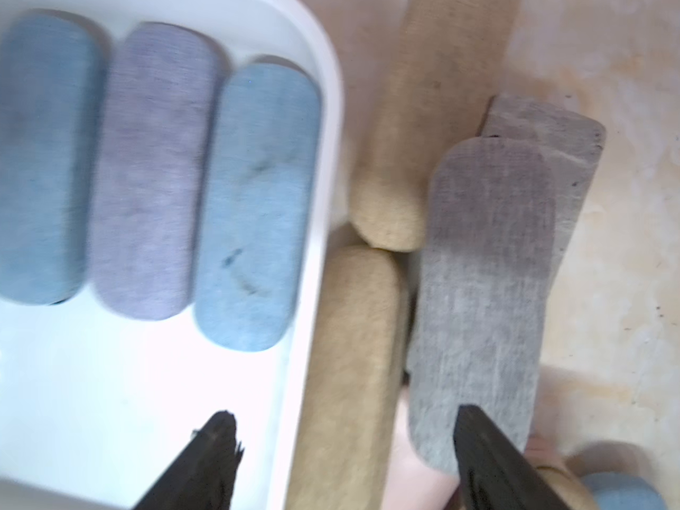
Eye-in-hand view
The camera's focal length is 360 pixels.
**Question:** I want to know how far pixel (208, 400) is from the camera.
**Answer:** 25.5 cm.

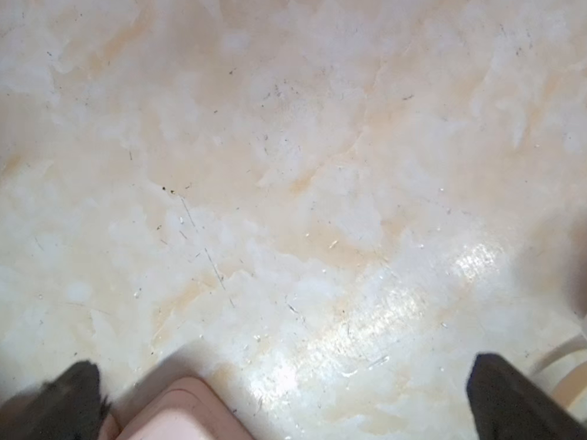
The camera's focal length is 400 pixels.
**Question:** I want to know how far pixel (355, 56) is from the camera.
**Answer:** 21.8 cm.

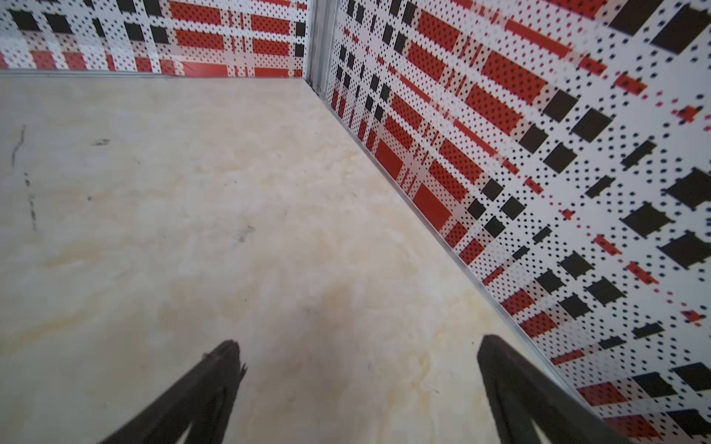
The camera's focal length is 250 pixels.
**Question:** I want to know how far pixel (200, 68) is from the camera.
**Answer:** 44.3 cm.

